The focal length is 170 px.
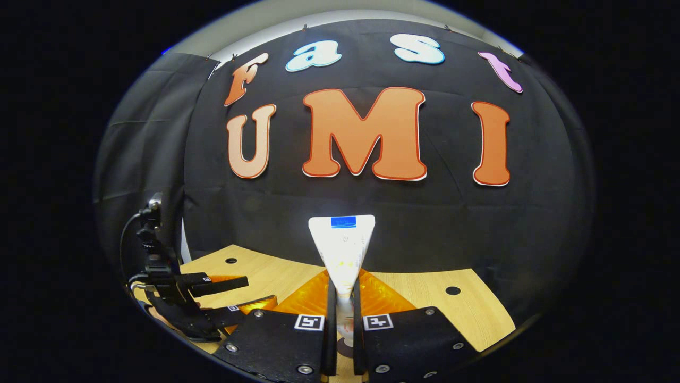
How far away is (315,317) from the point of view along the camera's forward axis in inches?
2.40

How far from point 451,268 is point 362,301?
22.92 inches

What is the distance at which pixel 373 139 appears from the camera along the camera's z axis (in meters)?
0.449

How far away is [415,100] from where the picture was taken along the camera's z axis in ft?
1.270

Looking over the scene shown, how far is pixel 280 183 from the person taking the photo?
598 millimetres

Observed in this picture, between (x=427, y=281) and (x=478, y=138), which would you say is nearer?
(x=478, y=138)

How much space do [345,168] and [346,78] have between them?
0.363m

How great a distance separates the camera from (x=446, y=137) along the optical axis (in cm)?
38.4

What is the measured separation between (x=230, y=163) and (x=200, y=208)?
1.234 feet

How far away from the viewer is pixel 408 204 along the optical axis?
456 mm

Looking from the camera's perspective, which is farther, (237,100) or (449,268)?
(237,100)

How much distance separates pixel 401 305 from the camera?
7.0 cm

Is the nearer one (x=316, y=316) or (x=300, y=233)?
(x=316, y=316)

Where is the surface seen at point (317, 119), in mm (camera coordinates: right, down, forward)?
(-75, -279, 501)

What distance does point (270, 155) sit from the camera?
0.596 meters

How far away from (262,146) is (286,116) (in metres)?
0.164

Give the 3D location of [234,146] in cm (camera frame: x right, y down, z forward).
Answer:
(-50.8, -27.0, 66.8)
